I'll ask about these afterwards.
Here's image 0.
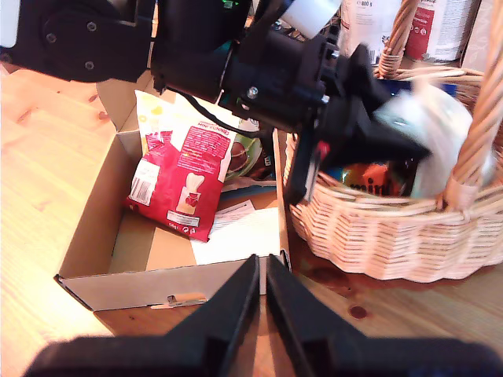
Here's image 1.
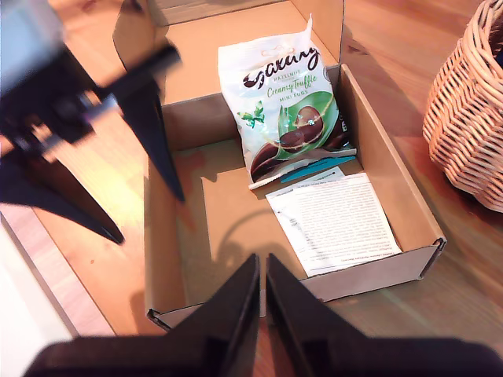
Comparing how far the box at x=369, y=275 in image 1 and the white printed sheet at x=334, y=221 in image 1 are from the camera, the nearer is the box.
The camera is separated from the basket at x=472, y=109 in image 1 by 0.25 meters.
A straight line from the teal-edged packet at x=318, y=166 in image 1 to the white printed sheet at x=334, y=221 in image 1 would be 0.06 meters long.
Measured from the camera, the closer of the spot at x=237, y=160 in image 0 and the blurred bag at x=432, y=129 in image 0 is the blurred bag at x=432, y=129 in image 0.
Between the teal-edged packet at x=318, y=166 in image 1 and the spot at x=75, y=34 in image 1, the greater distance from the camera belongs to the spot at x=75, y=34 in image 1.
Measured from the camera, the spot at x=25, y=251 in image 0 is 0.41 meters away.
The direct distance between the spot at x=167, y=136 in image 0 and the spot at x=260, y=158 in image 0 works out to 0.11 meters.
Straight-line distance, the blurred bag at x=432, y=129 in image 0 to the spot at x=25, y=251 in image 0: 0.44 meters.
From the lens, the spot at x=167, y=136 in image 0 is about 0.40 meters away.
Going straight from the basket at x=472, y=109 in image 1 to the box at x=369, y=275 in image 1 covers 0.14 meters.
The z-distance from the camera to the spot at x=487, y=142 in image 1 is 0.25 meters.
